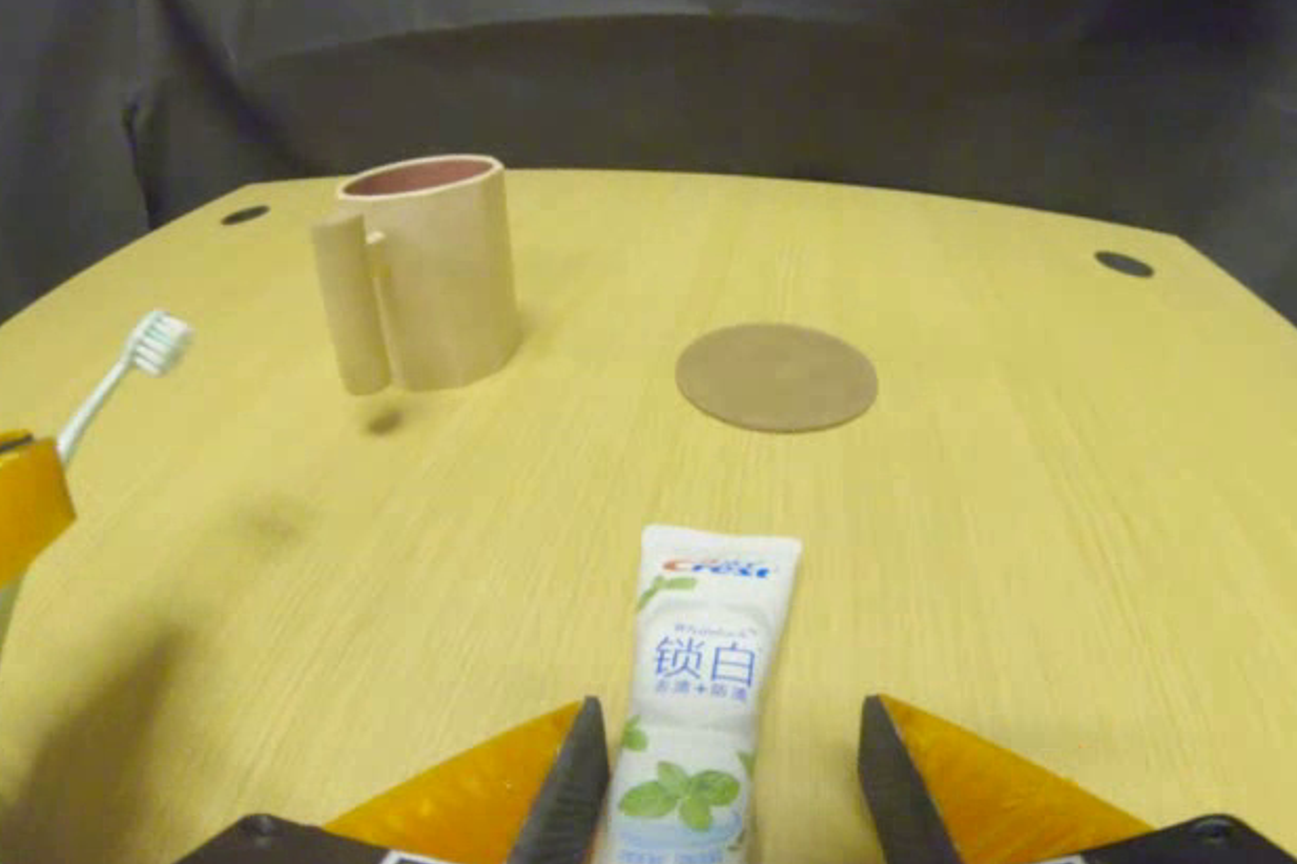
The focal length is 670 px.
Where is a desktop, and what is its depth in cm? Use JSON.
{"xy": [1184, 541], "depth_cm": 22.8}
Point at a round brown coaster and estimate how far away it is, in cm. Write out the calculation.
Location: (776, 379)
Edges: (675, 378), (877, 378)
Size in pixels = 877 - 675 = 202 px
Actual size ~ 9.7 cm
Depth = focal length * actual size / size in pixels = 670 * 9.7 / 202 = 32.2 cm
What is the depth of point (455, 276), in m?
0.272
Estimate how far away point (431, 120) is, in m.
0.635
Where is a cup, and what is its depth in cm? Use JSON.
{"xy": [423, 272], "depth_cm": 26.2}
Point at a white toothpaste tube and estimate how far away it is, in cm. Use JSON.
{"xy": [688, 732], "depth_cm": 14.3}
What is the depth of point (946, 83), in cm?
55.0
